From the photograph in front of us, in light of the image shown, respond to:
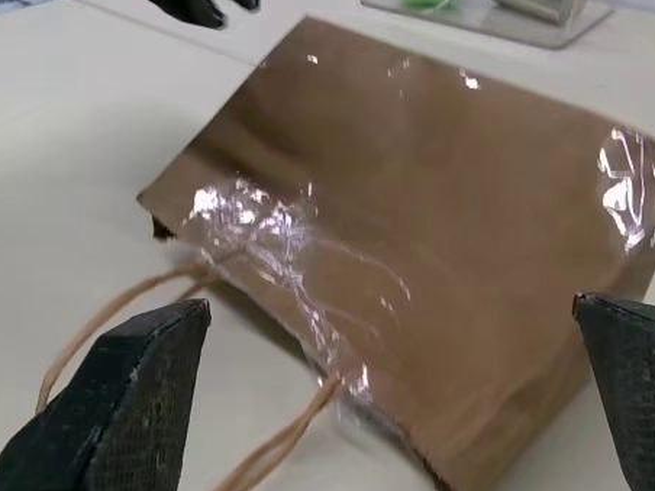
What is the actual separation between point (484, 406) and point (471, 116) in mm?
113

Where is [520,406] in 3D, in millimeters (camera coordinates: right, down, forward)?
(63, 53, 185)

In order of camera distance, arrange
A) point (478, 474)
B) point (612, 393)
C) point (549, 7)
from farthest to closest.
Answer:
point (549, 7), point (478, 474), point (612, 393)

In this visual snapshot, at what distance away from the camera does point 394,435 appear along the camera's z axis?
220 millimetres

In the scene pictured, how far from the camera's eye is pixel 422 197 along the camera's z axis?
23.2 cm

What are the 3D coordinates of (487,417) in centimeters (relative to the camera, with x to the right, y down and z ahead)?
(5.3, 5.7, 18.7)

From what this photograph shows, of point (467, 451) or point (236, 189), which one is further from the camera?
point (236, 189)

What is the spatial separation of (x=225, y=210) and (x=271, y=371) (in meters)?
0.079

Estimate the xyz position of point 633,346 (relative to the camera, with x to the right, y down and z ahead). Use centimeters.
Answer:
(4.5, 1.5, 8.3)

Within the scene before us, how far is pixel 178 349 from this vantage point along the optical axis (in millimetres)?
86

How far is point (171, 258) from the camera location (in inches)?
12.23

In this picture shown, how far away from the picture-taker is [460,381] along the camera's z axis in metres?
0.199

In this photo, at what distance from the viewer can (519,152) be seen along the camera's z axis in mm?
216

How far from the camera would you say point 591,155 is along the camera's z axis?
0.203 m

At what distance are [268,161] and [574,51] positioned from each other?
394 millimetres

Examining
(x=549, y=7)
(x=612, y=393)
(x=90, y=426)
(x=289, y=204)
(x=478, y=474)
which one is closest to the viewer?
(x=90, y=426)

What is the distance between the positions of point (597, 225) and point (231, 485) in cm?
15.8

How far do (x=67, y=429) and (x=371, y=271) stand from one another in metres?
0.178

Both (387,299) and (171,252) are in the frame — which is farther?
(171,252)

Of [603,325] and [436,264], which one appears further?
[436,264]

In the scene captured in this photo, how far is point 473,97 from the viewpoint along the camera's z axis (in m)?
0.231

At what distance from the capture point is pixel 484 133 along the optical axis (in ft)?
0.738

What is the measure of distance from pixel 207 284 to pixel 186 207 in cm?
4.1
